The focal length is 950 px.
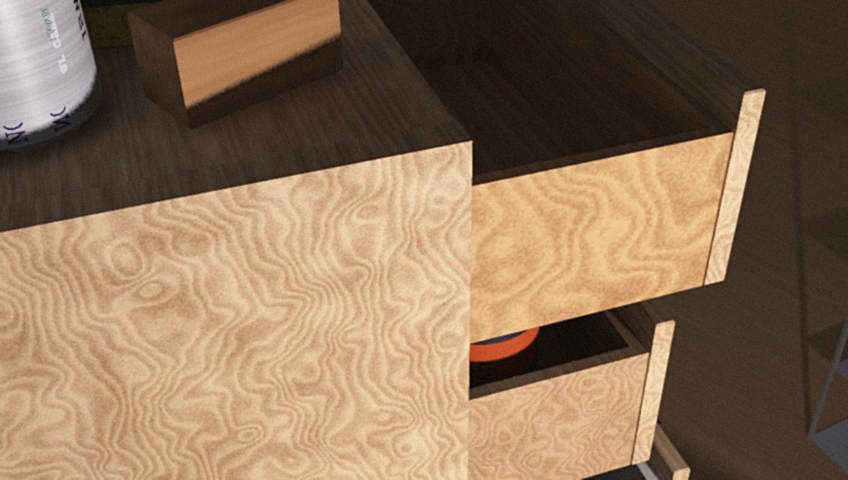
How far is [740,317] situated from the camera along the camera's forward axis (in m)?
2.332

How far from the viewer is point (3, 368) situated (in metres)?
0.371

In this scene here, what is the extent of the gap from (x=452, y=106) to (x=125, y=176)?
35.2 cm

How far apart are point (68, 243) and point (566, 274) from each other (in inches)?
9.65

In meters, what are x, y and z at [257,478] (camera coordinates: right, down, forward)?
(-0.080, 0.114, 0.455)

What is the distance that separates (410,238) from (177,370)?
4.44 inches

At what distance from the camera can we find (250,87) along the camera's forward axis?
0.403 m

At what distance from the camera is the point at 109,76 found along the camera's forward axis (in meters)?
0.433

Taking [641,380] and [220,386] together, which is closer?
[220,386]

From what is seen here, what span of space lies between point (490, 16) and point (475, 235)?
1.052 ft

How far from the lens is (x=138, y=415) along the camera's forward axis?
40.7 cm

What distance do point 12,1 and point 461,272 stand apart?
20.8 centimetres

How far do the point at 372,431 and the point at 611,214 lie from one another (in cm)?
15.9

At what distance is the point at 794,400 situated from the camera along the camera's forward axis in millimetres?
2111

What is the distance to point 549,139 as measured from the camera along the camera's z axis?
645 mm

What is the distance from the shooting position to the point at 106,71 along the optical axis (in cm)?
43.7

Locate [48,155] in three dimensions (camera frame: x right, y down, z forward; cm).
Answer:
(-15.0, -3.4, 38.0)

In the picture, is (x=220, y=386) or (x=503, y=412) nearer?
(x=220, y=386)

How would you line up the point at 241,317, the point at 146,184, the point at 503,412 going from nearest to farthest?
the point at 146,184 → the point at 241,317 → the point at 503,412

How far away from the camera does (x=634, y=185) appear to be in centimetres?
46.5

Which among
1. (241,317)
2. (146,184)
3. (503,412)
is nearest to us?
(146,184)

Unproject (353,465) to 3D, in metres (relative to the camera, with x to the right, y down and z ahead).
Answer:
(-0.035, 0.112, 0.472)
